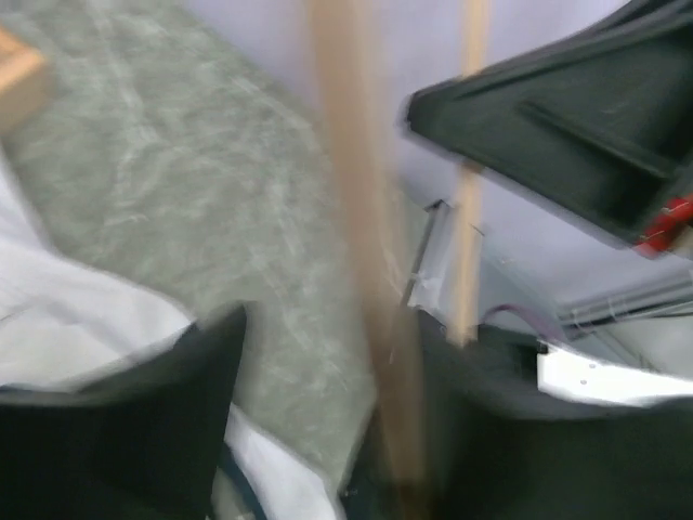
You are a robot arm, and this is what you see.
additional distance the spot at <286, 126> beyond the spot at <145, 288>: 0.16 m
the spot at <554, 254> depth: 0.62 m
the spot at <38, 145> camera depth: 0.35 m
the spot at <33, 342> depth value: 0.26 m
the spot at <327, 190> depth from viewpoint: 0.51 m
the spot at <449, 203> range from camera: 0.63 m
